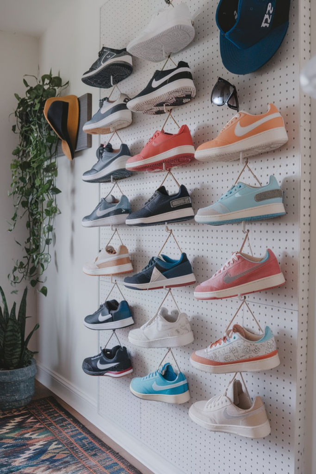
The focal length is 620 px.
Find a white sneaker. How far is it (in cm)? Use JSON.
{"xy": [232, 413], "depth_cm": 187.1}
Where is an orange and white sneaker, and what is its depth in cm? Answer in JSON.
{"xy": [245, 137], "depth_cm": 185.7}
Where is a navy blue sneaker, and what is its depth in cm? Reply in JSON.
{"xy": [162, 274], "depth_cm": 217.3}
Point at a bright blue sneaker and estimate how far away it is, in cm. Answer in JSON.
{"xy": [244, 204], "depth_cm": 185.0}
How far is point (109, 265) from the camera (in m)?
2.513
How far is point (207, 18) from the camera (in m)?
2.144
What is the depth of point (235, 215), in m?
1.867
